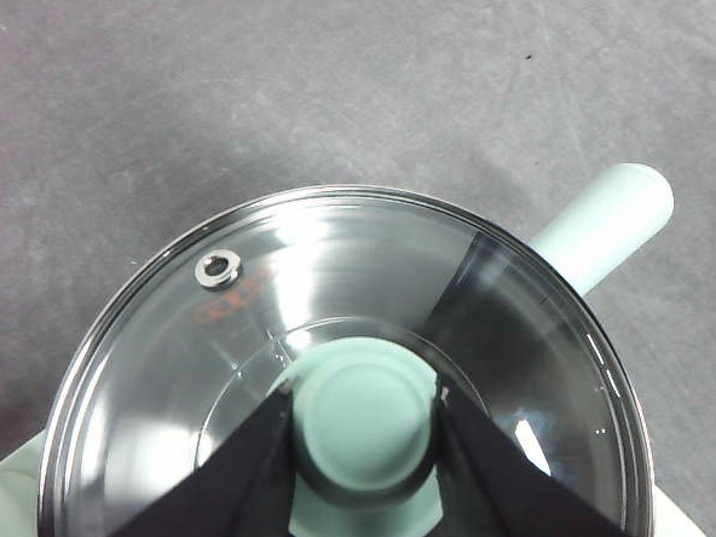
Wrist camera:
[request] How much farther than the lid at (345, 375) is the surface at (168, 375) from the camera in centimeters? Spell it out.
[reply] five centimetres
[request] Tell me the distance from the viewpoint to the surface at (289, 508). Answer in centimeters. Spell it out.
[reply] eleven centimetres
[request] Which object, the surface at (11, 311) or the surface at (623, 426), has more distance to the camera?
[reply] the surface at (11, 311)
